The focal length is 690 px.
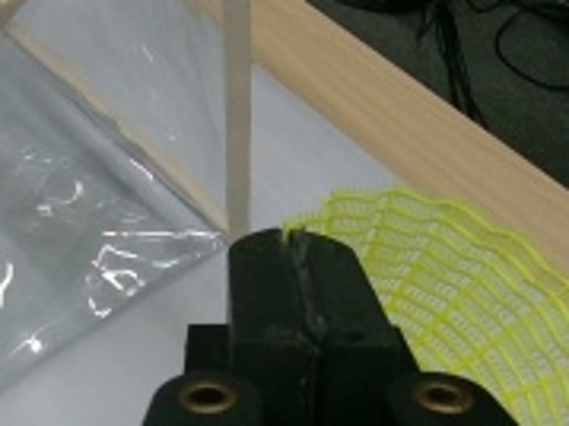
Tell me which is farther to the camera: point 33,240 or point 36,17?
point 36,17

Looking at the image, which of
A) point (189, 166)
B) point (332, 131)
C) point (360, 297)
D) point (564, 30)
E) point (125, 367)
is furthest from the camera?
point (564, 30)

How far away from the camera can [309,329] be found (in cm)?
8.6

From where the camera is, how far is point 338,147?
1.255 feet

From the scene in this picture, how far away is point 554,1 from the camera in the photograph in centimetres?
174.6

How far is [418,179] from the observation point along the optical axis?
15.97 inches

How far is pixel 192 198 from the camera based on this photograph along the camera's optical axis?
1.106ft

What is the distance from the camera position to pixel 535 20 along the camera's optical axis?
1698mm

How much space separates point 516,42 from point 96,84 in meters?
1.434

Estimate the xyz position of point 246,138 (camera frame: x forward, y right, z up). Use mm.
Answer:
(282, -16, 30)

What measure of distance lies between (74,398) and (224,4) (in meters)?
0.160

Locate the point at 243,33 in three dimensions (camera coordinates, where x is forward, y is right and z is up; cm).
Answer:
(24.7, -1.5, 6.3)

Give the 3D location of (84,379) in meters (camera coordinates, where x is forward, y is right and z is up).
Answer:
(0.271, -0.081, -0.067)

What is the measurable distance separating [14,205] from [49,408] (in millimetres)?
108

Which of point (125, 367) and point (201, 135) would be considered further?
point (201, 135)

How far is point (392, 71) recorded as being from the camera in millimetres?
470

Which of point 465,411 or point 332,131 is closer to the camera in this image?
point 465,411

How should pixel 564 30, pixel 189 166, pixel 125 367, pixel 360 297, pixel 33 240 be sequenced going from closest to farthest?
1. pixel 360 297
2. pixel 125 367
3. pixel 33 240
4. pixel 189 166
5. pixel 564 30

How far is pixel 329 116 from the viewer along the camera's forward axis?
42.9 cm

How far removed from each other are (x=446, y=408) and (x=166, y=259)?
253 mm

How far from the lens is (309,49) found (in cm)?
47.2

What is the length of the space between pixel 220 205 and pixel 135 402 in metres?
0.108

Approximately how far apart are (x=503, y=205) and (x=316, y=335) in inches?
13.48
